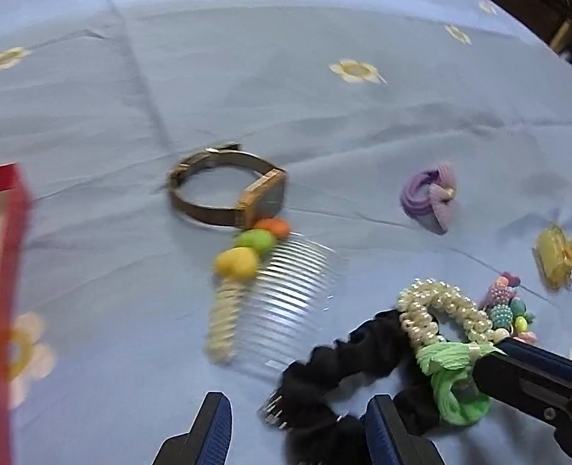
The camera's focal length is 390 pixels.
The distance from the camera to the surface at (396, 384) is 16.3 cm.
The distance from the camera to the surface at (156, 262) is 18.3 cm.
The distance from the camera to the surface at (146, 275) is 17.7 cm.
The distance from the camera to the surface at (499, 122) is 35.2 cm.
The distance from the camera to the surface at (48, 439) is 11.9 cm.
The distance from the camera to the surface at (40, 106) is 24.1 cm.
